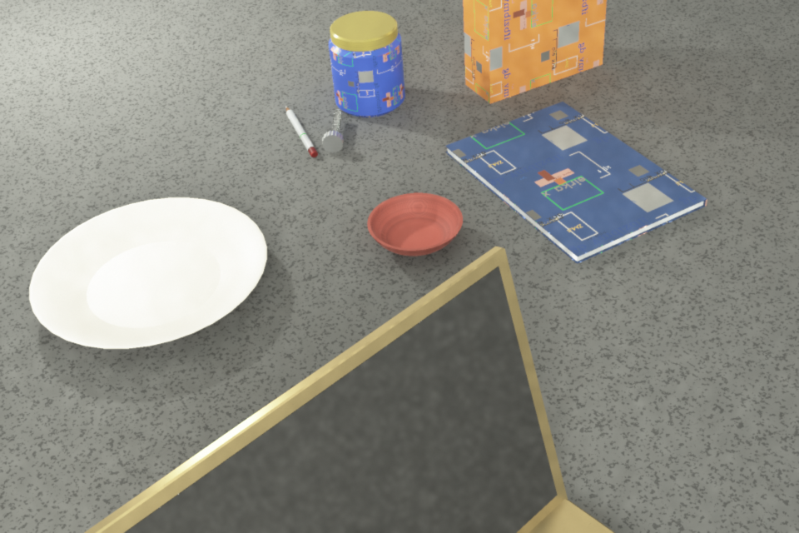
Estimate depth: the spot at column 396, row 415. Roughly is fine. 614 millimetres
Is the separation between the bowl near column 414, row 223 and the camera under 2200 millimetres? yes
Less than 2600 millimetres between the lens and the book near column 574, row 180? yes
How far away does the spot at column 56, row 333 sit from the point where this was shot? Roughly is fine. 900 millimetres
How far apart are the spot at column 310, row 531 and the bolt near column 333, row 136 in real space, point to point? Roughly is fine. 618 millimetres
